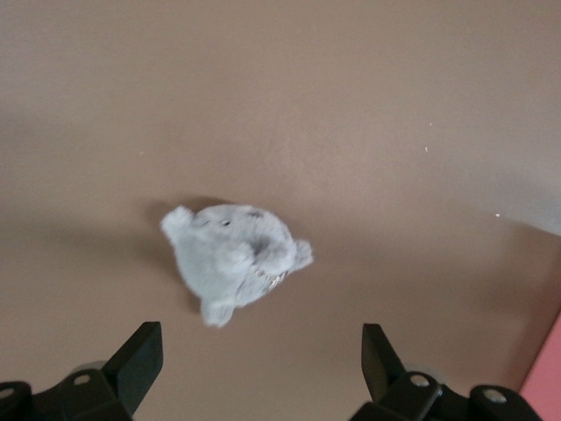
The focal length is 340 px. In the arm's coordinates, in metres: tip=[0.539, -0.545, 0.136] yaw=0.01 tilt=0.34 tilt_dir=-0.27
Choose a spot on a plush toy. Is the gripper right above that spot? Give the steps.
Plush toy: at (237, 250)
Going straight down, the gripper lands at: (234, 288)
Gap right in the image ≈ 0.003 m
Gap up in the image ≈ 0.027 m
Image right, in the arm's axes = (cos(yaw), sin(yaw)) = (cos(0.01), sin(0.01)) = (1.000, 0.010)
Image up, in the arm's axes = (-sin(yaw), cos(yaw)) = (-0.010, 1.000)
Move = gap right × image right + gap up × image up = 0.003 × (1.000, 0.010) + 0.027 × (-0.010, 1.000) = (0.003, 0.027) m
Target = tip + move = (0.539, -0.545) + (0.003, 0.027) = (0.542, -0.518) m
Distance to move = √(0.003² + 0.027²) = 0.027 m
Lined up (within 0.02 m)? 0.027 ≥ 0.02, so no
